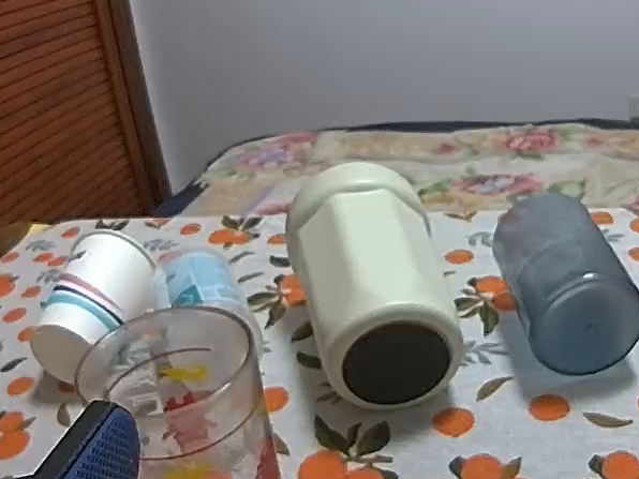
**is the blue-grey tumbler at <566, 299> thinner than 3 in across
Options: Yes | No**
Yes

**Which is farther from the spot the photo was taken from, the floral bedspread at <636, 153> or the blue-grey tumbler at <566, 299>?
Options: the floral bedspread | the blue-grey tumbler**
the floral bedspread

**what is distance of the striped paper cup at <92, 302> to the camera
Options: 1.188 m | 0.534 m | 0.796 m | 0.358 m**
0.358 m

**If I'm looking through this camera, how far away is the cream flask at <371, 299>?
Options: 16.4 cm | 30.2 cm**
30.2 cm

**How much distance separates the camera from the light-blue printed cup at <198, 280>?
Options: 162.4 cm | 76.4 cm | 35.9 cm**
35.9 cm

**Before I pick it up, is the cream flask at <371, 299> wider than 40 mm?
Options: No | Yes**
Yes

